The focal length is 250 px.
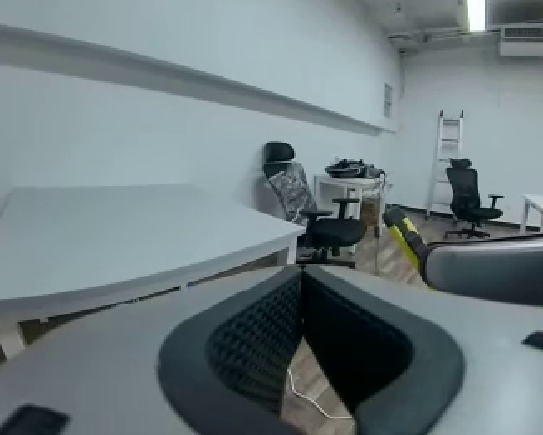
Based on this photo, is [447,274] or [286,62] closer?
[447,274]

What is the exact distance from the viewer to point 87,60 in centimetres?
99.1

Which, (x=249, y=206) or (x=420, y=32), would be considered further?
(x=420, y=32)

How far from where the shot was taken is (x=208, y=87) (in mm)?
1529

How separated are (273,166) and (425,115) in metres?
3.435

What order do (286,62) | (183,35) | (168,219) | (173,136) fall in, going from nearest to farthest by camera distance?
(168,219) → (183,35) → (173,136) → (286,62)

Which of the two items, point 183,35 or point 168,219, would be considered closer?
point 168,219

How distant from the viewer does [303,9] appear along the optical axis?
169.9cm

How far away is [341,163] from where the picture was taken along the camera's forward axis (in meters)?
2.627

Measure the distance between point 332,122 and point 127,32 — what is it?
226.3cm

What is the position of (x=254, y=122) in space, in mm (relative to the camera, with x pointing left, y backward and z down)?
(144, -1900, -753)

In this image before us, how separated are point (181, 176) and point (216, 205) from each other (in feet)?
1.758

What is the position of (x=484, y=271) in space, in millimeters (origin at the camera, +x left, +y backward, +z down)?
(-102, -103, 33)

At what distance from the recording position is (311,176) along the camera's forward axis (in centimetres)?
261.2

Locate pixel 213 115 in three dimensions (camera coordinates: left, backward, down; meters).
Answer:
(0.420, -1.629, -0.691)

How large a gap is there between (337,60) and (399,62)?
2.323 metres

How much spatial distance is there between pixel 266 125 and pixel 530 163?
4139mm

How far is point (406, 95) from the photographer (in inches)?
149.09

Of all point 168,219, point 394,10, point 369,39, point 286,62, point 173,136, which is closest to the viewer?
point 168,219

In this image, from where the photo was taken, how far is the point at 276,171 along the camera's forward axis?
1.997 meters

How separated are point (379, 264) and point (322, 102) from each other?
1.691 metres

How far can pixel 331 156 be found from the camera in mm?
2789

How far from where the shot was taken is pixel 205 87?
59.45 inches
